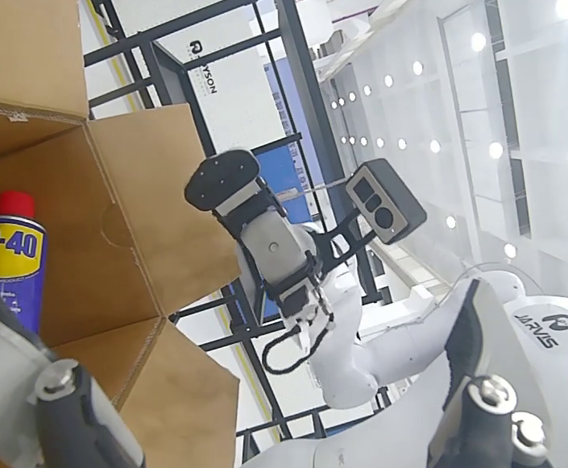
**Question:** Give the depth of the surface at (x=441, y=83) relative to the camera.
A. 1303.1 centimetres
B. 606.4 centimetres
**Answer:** B

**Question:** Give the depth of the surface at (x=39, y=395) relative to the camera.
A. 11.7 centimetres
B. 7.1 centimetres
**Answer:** B

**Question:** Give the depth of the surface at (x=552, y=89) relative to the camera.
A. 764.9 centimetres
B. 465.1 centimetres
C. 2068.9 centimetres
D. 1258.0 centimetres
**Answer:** B

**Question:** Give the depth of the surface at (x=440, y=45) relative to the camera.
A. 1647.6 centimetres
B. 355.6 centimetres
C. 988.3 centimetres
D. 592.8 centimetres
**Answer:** D

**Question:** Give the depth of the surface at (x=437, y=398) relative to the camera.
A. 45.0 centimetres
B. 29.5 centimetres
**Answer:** A

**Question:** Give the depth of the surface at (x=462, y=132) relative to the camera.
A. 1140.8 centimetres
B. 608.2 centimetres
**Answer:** B

